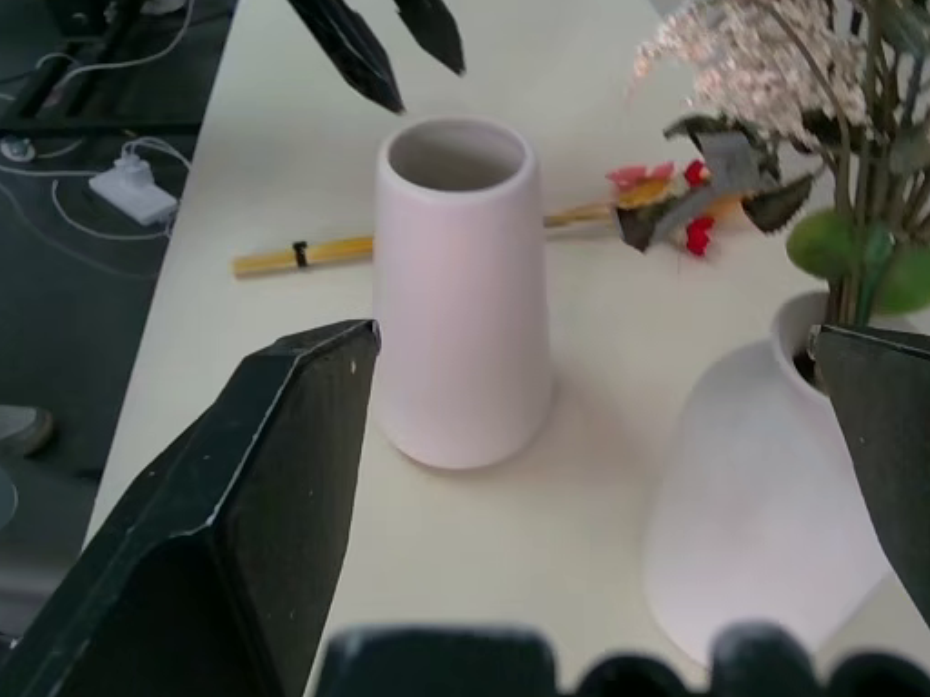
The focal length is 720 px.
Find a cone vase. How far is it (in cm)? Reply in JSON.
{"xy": [462, 302], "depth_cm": 25.2}
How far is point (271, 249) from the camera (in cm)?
40.8
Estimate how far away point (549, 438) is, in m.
0.330
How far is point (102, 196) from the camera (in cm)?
152.2
